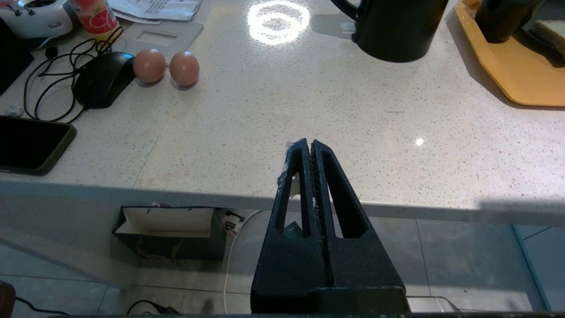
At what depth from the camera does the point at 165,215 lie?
99.0 cm

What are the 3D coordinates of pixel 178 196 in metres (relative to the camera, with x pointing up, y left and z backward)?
(-0.046, 0.135, -0.370)

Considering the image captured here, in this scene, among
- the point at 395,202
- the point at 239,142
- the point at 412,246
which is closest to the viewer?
the point at 395,202

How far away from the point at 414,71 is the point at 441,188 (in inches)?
8.87

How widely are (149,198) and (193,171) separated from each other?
0.07m

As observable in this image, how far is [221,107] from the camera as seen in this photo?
440mm

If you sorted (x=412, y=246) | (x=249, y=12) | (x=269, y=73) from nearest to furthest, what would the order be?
(x=269, y=73), (x=249, y=12), (x=412, y=246)

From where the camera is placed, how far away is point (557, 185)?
0.36 meters

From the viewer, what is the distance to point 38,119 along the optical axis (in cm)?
42.8

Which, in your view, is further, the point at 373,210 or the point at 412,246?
the point at 412,246

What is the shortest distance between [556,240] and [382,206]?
1.11 metres

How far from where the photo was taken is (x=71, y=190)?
37.5 cm

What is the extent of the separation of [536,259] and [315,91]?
1249 mm

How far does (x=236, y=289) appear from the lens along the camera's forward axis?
44.78 inches

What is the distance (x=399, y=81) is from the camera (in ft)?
1.53

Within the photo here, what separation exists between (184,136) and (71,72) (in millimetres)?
260

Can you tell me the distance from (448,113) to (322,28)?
0.925ft

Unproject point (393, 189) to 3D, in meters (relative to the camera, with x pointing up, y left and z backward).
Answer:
(-0.035, -0.140, -0.358)

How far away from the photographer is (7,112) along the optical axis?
1.440 feet

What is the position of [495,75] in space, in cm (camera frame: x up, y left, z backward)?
(13.5, -33.4, -44.0)

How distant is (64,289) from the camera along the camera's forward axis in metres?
1.15

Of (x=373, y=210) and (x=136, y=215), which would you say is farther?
(x=136, y=215)

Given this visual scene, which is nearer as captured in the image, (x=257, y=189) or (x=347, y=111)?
(x=257, y=189)
